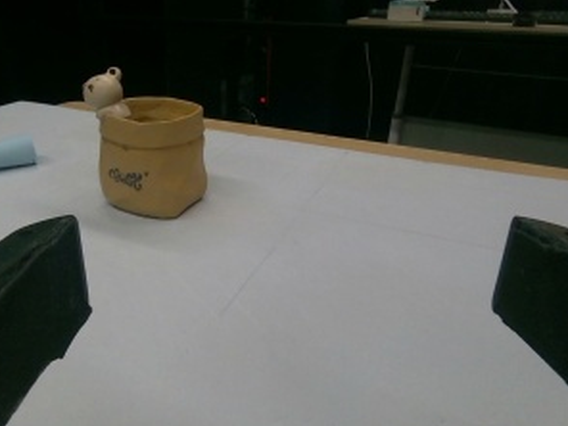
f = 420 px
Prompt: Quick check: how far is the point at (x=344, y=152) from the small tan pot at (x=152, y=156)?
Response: 23.0 cm

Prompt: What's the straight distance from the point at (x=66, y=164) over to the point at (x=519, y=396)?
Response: 41.0 cm

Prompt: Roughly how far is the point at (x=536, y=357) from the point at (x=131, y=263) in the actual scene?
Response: 22.7 cm

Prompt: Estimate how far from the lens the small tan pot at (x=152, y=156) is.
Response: 28.8 cm

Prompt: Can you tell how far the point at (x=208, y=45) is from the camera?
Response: 163.1 cm

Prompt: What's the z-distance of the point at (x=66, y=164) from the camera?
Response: 40.6 cm

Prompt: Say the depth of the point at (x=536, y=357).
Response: 20.5 cm

